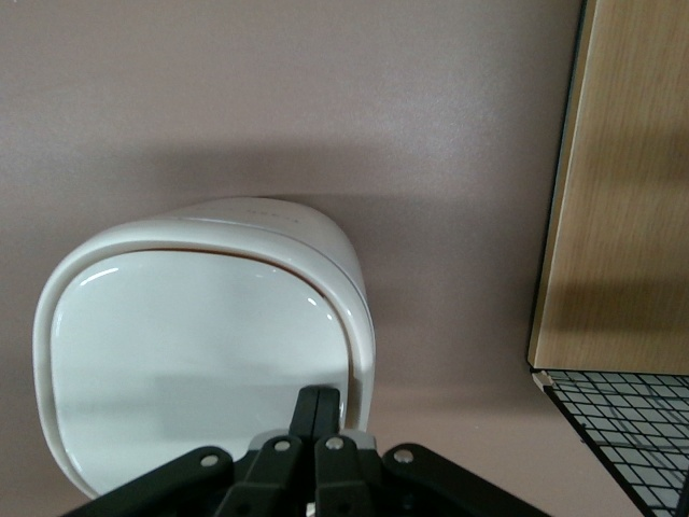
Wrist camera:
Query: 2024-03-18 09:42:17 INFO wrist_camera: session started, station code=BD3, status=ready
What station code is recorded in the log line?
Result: The station code is BD3.
Query: how far away is the surface at [521, 308] from the camera in this shot
Measure in cm.
Result: 29.1 cm, roughly.
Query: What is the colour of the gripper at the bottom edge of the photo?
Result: Black
Query: Between the spot at [624, 194] and the trash can at [205, 355], what's the distance (cm)?
Result: roughly 25.7 cm
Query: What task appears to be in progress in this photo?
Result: The gripper appears to be positioned at a rounded container, although the exact task is not clear.
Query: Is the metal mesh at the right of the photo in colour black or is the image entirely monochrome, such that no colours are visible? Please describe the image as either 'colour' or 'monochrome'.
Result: Colour
Query: The trash can at [205, 355] further away than the spot at [624, 194]? Yes or no?
Result: no
